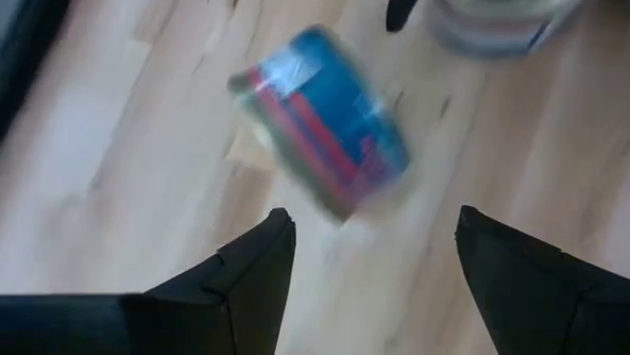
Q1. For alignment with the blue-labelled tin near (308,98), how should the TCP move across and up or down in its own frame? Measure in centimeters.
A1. 2.3 centimeters to the left / 3.6 centimeters up

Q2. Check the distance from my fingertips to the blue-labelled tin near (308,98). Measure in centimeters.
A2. 5.2 centimeters

